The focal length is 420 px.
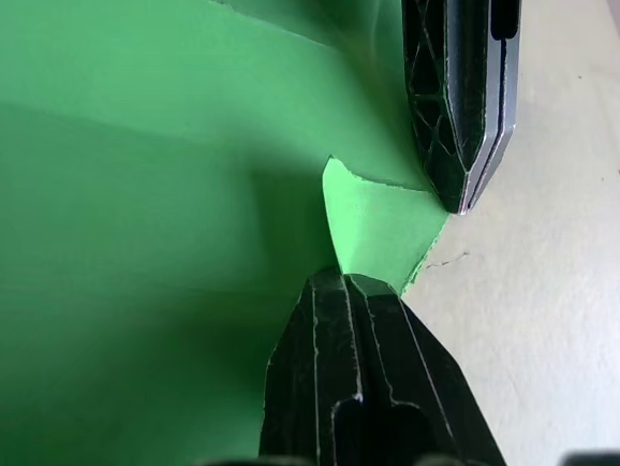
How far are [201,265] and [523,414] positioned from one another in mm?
111

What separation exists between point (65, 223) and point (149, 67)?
43 mm

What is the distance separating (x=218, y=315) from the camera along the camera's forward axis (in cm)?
9.1

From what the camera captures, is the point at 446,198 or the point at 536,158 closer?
the point at 446,198

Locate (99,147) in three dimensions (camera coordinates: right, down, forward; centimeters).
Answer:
(-4.6, -1.9, 9.1)

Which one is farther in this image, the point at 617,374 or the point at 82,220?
the point at 617,374

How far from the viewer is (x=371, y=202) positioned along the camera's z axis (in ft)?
0.392

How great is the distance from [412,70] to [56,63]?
3.58 inches

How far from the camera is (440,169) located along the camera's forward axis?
12.6cm

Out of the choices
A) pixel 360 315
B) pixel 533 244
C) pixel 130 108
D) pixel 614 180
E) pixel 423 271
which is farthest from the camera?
pixel 614 180

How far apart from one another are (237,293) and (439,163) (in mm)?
72

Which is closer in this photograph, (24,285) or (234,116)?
(24,285)

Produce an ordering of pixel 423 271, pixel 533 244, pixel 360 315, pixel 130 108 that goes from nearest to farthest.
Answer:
pixel 360 315
pixel 130 108
pixel 423 271
pixel 533 244

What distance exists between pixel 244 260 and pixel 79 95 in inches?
2.03

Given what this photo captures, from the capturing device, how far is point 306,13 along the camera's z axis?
5.14 inches

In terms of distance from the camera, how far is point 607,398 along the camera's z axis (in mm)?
153

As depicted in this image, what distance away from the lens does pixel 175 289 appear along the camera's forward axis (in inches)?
3.50

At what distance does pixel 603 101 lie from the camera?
214 mm

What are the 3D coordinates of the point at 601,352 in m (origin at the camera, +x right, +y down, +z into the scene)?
(0.113, 0.046, 0.159)

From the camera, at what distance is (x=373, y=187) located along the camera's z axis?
12.3 cm

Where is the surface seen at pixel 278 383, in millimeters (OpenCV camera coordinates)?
(-5, 23, 64)

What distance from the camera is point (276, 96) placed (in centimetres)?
11.6
